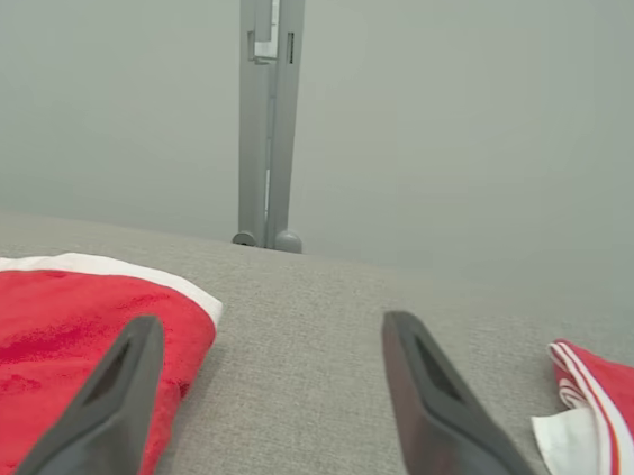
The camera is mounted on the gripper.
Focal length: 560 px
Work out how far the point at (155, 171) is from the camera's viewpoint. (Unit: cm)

About 72.0 centimeters.

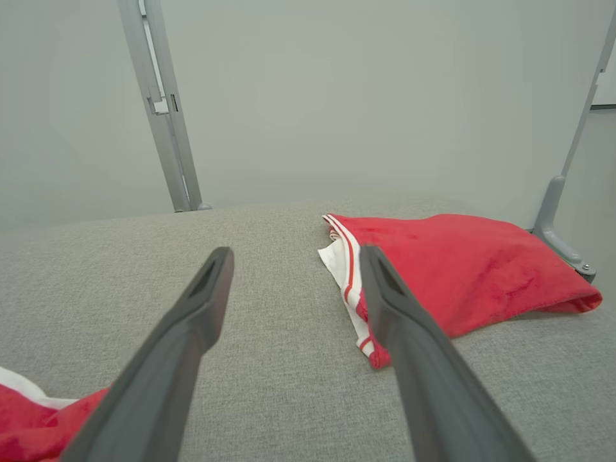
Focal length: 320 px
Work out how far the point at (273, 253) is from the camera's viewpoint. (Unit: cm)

About 34.2 centimeters.

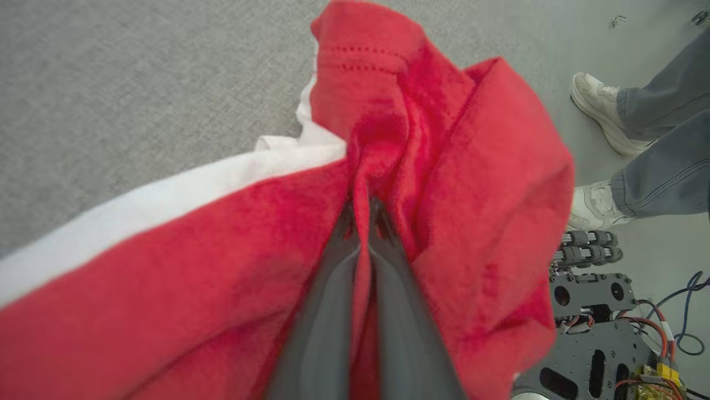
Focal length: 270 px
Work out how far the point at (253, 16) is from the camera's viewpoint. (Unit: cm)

About 15.1 centimeters.

